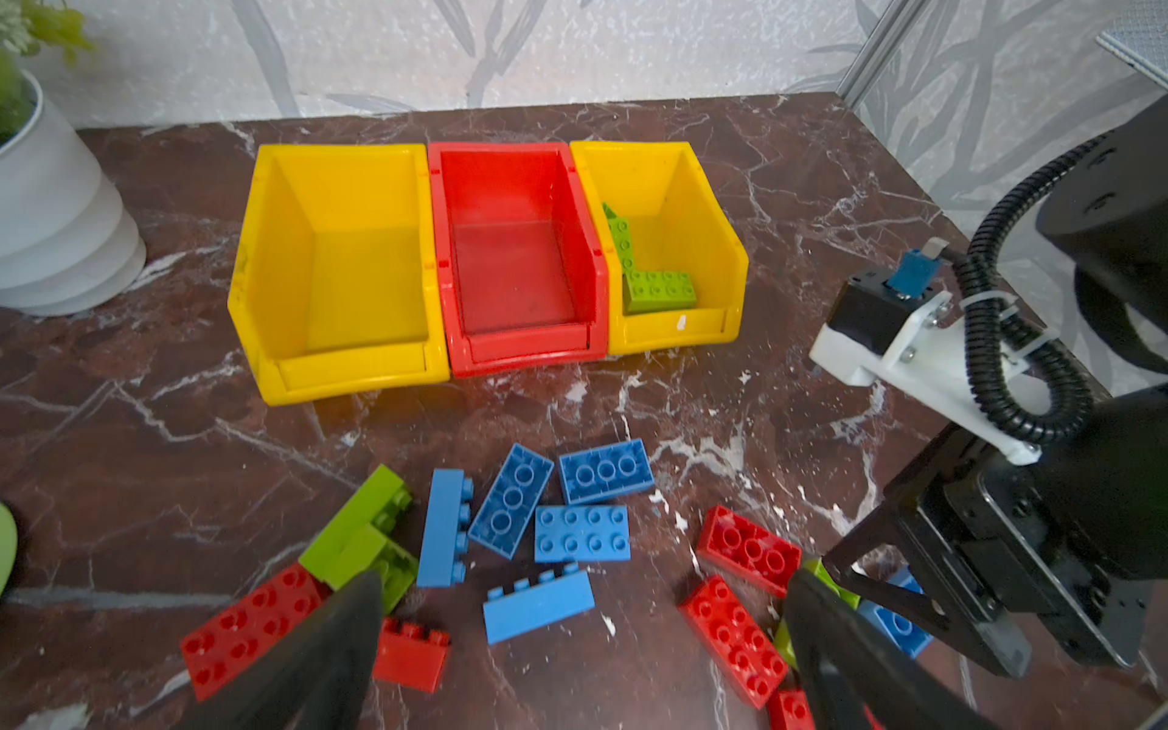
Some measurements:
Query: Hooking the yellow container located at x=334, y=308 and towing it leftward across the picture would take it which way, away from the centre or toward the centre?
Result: Away from the centre
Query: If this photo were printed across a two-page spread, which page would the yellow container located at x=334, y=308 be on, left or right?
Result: Left
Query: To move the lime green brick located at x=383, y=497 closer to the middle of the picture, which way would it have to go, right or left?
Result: Right
